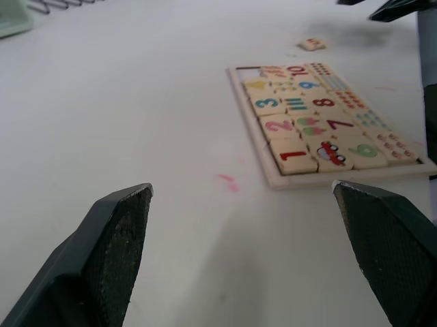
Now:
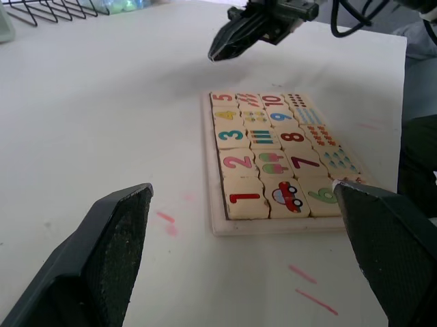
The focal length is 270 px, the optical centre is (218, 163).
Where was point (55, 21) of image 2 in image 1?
[66, 7]
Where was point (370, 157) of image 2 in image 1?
[397, 117]
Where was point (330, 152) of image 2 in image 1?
[361, 113]
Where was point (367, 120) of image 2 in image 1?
[389, 84]
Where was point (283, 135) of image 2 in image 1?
[314, 101]
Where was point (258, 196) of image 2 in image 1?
[305, 153]
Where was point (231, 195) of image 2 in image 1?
[281, 154]
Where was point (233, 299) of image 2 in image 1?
[301, 238]
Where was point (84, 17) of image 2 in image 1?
[92, 1]
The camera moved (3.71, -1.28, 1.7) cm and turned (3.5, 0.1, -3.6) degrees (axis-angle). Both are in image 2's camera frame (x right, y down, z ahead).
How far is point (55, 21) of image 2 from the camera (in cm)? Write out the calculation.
In image 1: (66, 7)
Lens distortion: small
With the camera's turn undone = (66, 7) rotated by (-3.5, -0.1, 3.6) degrees = (80, 19)
Parallax in x = 80 − 55 = 25 px
Pixels from centre = 80 − 218 = -138 px
Depth = (focal length × move right − pixels from centre × move ahead) / parallax = (270 × 3.71 − (-138) × 1.7) / 25 = (1001.7 − (-234.6)) / 25 = 1236.3 / 25 = 49.5 cm
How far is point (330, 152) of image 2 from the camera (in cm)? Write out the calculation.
In image 1: (361, 113)
Lens distortion: small
With the camera's turn undone = (361, 113) rotated by (-3.5, -0.1, 3.6) degrees = (362, 139)
Parallax in x = 362 − 330 = 32 px
Pixels from centre = 362 − 218 = 144 px
Depth = (focal length × move right − pixels from centre × move ahead) / parallax = (270 × 3.71 − 144 × 1.7) / 32 = (1001.7 − 244.8) / 32 = 756.9 / 32 = 23.7 cm
